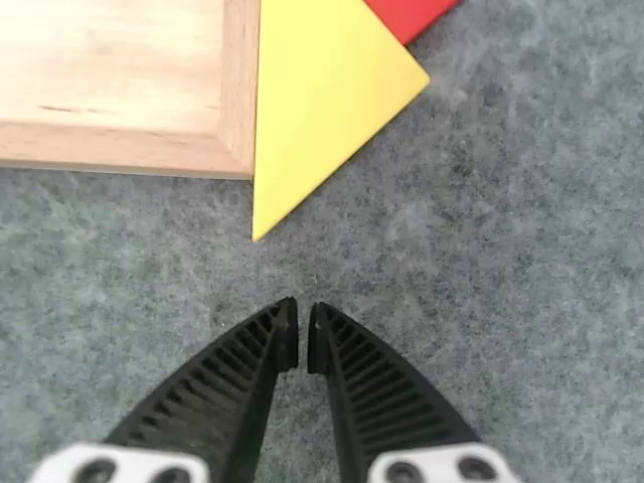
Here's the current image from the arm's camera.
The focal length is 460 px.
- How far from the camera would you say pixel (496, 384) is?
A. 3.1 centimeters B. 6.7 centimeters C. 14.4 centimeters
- C.
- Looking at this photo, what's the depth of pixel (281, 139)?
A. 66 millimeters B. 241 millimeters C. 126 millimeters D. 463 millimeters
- C.
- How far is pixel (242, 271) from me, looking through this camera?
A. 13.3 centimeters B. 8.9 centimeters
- A.
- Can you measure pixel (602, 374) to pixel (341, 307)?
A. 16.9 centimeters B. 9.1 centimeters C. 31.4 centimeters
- B.
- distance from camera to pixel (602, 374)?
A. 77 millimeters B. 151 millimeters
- B.
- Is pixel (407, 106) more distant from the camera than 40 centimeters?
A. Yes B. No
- B.
